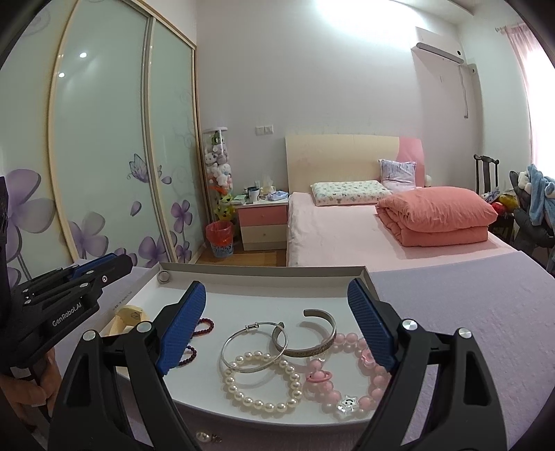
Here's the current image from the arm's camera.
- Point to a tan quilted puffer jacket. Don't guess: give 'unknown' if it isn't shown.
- unknown
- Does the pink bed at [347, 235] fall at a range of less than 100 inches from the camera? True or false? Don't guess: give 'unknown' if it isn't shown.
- True.
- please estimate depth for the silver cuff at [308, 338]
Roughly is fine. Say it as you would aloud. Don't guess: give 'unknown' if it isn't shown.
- Eight inches.
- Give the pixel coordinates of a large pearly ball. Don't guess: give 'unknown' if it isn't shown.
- unknown
